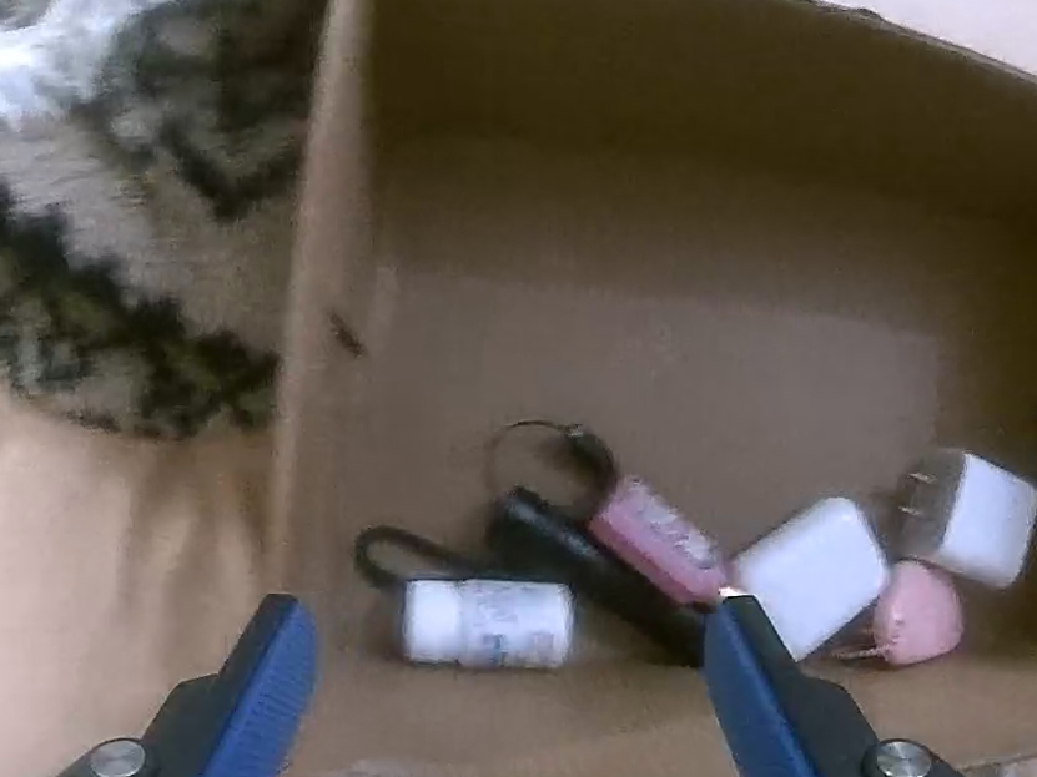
<question>which direction does the white pill bottle at pixel <488, 624> need to be dragged to reach the white plug charger, right or left?</question>
<answer>Right.</answer>
<question>What horizontal direction, left or right, takes the pink bottle at pixel <657, 543> to the open cardboard box at pixel <320, 306> in this picture?</question>
<answer>Left.</answer>
<question>Compared with 5 cm, is the white pill bottle at pixel <488, 624> narrower? True or false?</question>
<answer>True.</answer>
<question>Compared with the white pill bottle at pixel <488, 624>, which side is the white square case at pixel <813, 576> on in the image, left or right?</question>
<answer>Right.</answer>
<question>Vertically in the frame, which direction is the white plug charger from the open cardboard box at pixel <320, 306>: down or up?</question>
<answer>Down.</answer>
